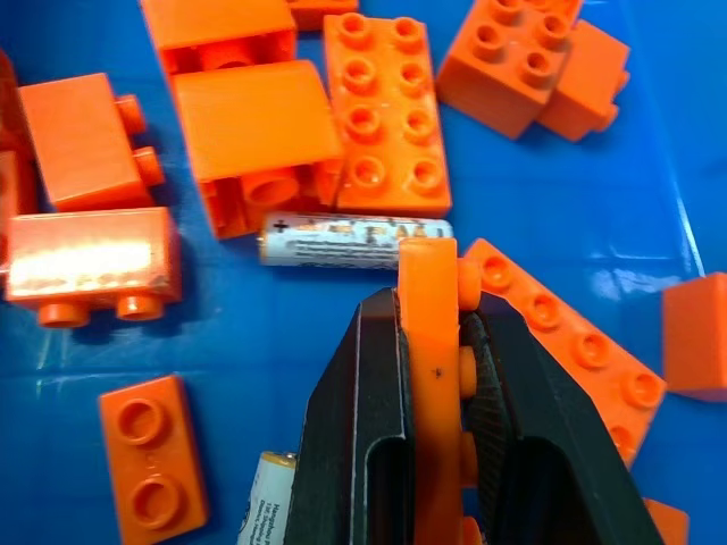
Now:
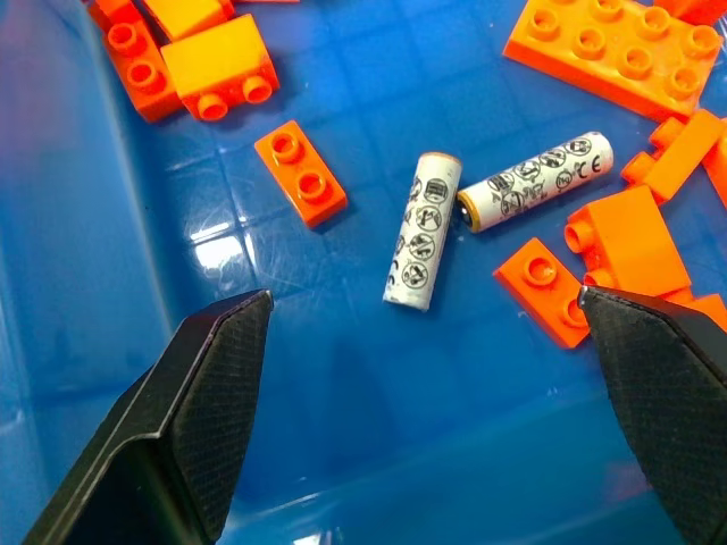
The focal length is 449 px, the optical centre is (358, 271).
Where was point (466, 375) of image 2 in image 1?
out of view
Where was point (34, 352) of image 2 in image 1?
out of view
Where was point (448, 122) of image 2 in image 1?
hidden
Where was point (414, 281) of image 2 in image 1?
out of view
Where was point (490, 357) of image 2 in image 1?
out of view
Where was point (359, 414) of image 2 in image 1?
out of view
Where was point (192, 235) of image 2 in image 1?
out of view
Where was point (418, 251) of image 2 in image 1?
out of view
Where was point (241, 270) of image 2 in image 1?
out of view
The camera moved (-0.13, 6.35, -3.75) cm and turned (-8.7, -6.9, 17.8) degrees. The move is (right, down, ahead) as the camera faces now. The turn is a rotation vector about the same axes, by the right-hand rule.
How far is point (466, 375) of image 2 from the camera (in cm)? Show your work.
Same point in image 1: out of view, so can't triangulate
Depth: about 12.9 cm
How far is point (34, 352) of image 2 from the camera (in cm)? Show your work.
Same point in image 1: out of view, so can't triangulate
Depth: about 8.3 cm
